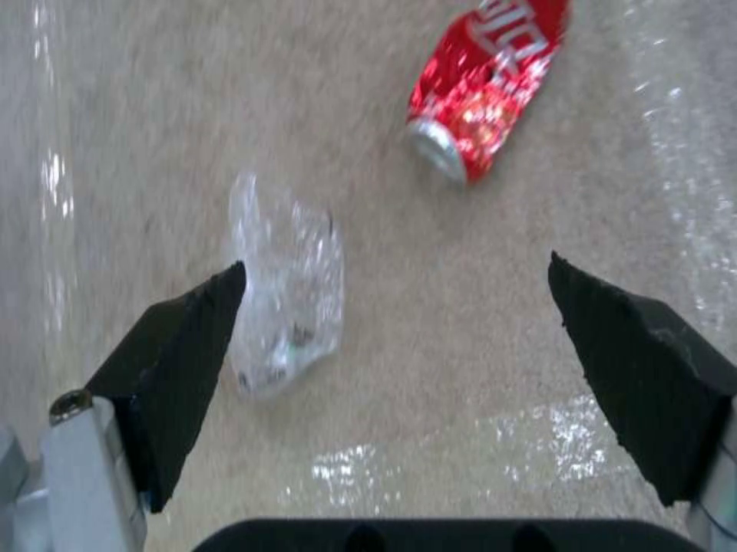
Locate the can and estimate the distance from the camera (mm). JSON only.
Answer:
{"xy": [484, 85], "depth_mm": 263}

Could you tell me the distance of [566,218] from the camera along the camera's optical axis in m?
0.279

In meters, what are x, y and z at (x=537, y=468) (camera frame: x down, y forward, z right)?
(0.102, 0.265, 0.119)

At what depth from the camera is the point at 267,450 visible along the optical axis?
310mm

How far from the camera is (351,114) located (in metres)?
0.325

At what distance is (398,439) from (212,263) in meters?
0.202

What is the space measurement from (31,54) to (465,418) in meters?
0.540

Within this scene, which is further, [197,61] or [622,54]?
[197,61]

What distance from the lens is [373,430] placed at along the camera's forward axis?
0.293m

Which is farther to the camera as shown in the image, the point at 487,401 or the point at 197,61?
the point at 197,61

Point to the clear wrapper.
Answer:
[285, 306]

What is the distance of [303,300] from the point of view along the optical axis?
1.029 ft

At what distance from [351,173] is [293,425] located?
0.165 meters

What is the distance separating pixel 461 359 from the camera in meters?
0.285

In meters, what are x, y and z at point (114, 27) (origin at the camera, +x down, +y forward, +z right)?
(-0.200, 0.394, -0.271)

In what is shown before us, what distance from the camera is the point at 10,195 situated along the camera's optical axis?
0.399m

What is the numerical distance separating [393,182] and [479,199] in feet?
0.229

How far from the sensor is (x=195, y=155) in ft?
1.165
